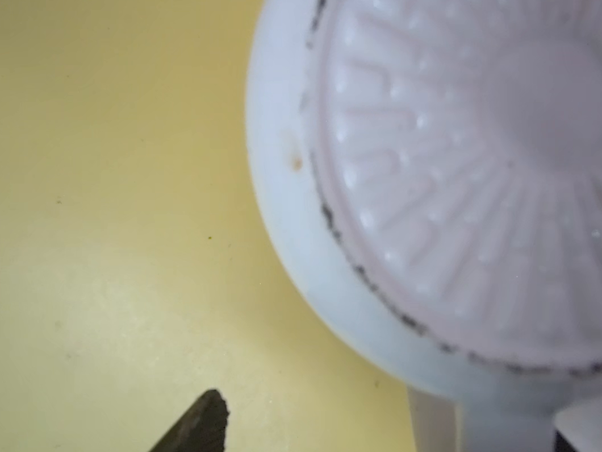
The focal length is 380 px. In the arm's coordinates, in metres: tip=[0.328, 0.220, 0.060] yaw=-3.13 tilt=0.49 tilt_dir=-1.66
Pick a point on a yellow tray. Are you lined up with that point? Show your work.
Yellow tray: at (57, 281)
Going straight down, the gripper lands at: (346, 339)
Error right in the image ≈ -0.101 m
Error up in the image ≈ 0.021 m
Image right, in the arm's axes = (cos(yaw), sin(yaw)) = (cos(-3.13), sin(-3.13)) = (-1.000, -0.012)
Image up, in the arm's axes = (-sin(yaw), cos(yaw)) = (0.012, -1.000)
Move = error right · image right + error up · image up = -0.101 · (-1.000, -0.012) + 0.021 · (0.012, -1.000) = (0.101, -0.020) m
Goal = tip + move = (0.328, 0.220) + (0.101, -0.020) = (0.429, 0.200) m
Length of the move = √(0.101² + (-0.020)²) = 0.103 m
Lined up (within 0.02 m)? 0.103 ≥ 0.02, so no
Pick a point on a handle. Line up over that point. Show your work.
Handle: at (484, 437)
Going straight down, the gripper lands at: (346, 339)
Error right in the image ≈ 0.018 m
Error up in the image ≈ 0.014 m (measured in the arm's xy plane; from this camera angle, the point appears below the landing spot)
Image right, in the arm's axes = (cos(yaw), sin(yaw)) = (cos(-3.13), sin(-3.13)) = (-1.000, -0.012)
Image up, in the arm's axes = (-sin(yaw), cos(yaw)) = (0.012, -1.000)
Move = error right · image right + error up · image up = 0.018 · (-1.000, -0.012) + 0.014 · (0.012, -1.000) = (-0.018, -0.014) m
Goal = tip + move = (0.328, 0.220) + (-0.018, -0.014) = (0.310, 0.206) m
Length of the move = √((-0.018)² + (-0.014)²) = 0.023 m
Lined up to begin with (within 0.02 m)? 0.023 ≥ 0.02, so no
